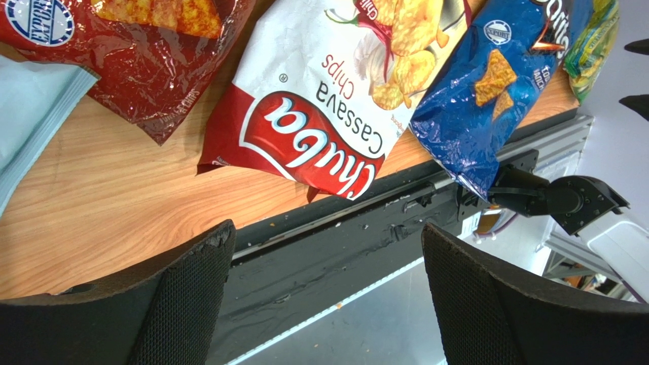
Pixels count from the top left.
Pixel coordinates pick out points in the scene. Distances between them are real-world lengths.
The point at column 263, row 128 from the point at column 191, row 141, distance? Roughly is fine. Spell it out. seven centimetres
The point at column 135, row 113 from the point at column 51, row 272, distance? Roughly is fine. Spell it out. fourteen centimetres
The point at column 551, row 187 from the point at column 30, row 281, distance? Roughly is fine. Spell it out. fifty-five centimetres
